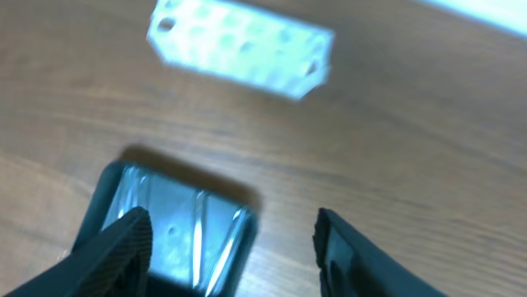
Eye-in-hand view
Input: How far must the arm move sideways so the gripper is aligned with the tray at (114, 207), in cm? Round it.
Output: 14 cm left or so.
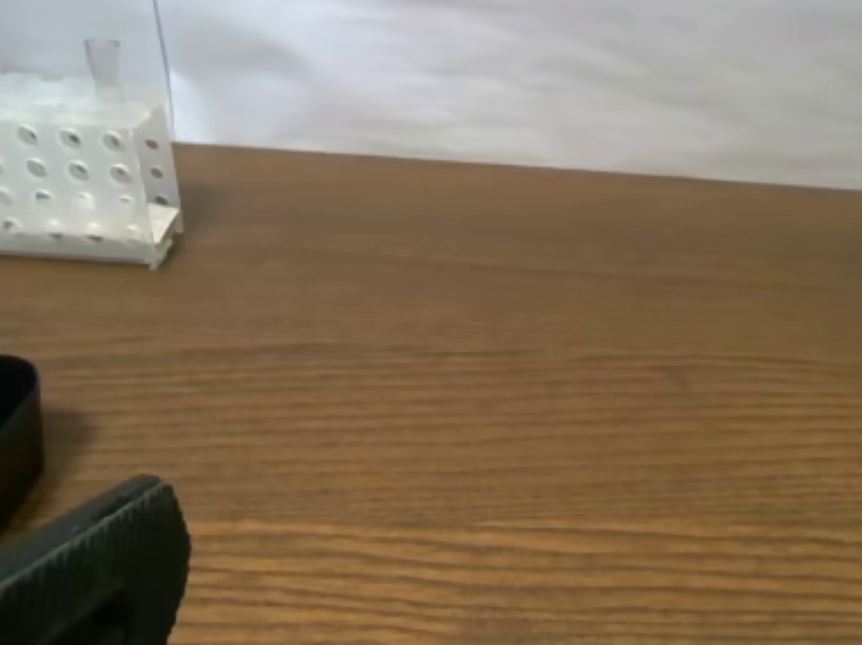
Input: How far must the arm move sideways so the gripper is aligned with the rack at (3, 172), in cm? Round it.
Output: 30 cm left or so.
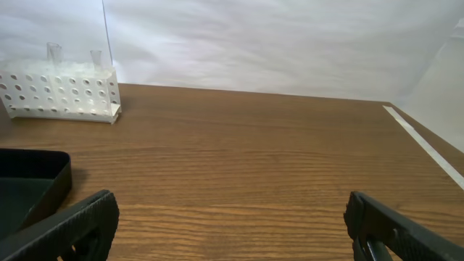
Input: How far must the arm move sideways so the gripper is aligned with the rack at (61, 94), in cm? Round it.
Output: 30 cm left or so.
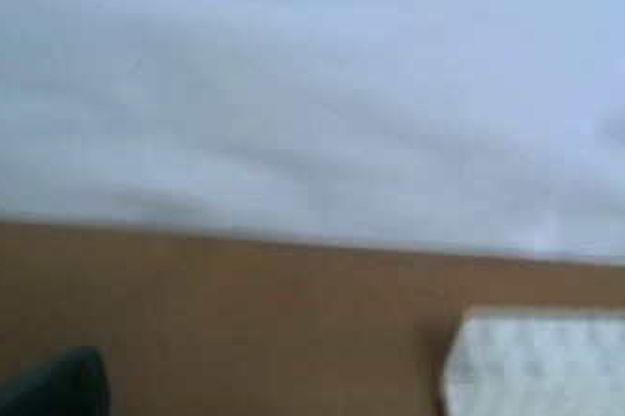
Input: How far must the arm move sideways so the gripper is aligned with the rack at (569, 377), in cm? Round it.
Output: 10 cm right or so.
